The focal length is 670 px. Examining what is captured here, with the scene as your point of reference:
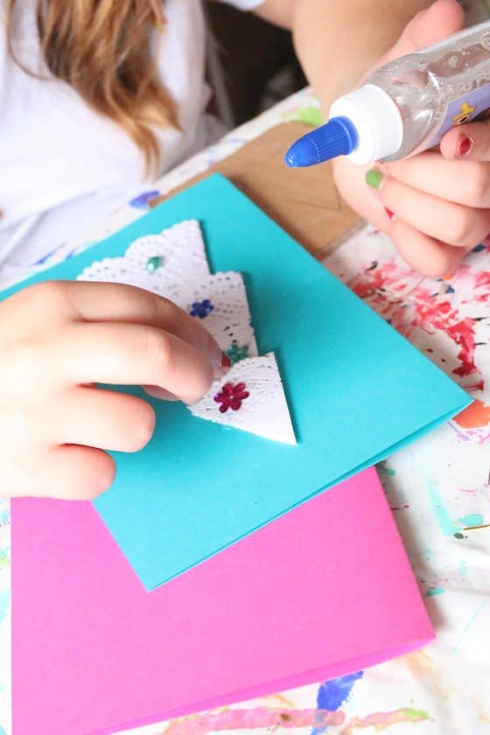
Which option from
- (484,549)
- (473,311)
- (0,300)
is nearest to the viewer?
(484,549)

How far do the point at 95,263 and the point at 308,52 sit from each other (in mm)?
286

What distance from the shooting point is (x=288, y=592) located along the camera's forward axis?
0.35 meters

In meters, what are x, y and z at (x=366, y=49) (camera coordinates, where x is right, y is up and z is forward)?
(0.10, 0.26, 0.54)

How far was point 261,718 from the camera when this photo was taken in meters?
0.32

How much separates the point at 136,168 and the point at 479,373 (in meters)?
0.42

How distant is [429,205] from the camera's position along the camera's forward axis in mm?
423

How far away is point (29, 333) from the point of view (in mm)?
361

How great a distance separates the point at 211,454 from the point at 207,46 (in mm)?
830

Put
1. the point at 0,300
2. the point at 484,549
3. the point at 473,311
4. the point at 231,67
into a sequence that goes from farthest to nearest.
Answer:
the point at 231,67, the point at 0,300, the point at 473,311, the point at 484,549

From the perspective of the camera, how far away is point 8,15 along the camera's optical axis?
0.58m

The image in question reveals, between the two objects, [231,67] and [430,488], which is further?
[231,67]

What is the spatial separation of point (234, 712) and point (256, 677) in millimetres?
21

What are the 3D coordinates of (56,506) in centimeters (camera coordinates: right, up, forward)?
(-12, -9, 41)

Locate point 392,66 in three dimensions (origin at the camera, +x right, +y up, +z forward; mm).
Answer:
(78, 159, 355)

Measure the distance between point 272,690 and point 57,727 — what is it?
111mm

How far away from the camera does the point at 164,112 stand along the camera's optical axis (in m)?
0.67

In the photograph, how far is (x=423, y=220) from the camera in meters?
0.43

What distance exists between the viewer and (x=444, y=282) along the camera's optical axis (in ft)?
1.52

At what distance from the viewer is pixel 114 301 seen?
35cm

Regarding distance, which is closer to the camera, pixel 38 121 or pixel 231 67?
pixel 38 121

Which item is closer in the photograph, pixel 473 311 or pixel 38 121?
pixel 473 311

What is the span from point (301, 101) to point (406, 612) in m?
0.49
